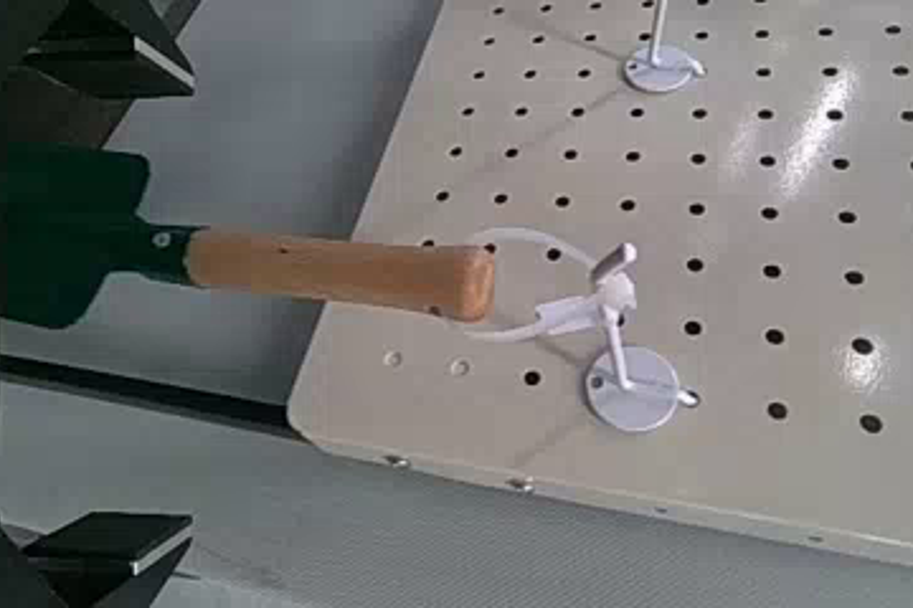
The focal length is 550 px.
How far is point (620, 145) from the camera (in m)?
0.26
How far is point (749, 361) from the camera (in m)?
0.20
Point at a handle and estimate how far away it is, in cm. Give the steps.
Pixel: (333, 267)
Endpoints: (338, 299), (342, 241)
Apparent size = sqrt((342 - 338)^2 + (299 - 241)^2) = 58 px
Actual size: about 1.6 cm
Depth = focal length * actual size / apparent size = 550 * 1.6 / 58 = 15.2 cm
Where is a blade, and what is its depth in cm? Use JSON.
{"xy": [67, 241], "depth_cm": 16.8}
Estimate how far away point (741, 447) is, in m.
0.19
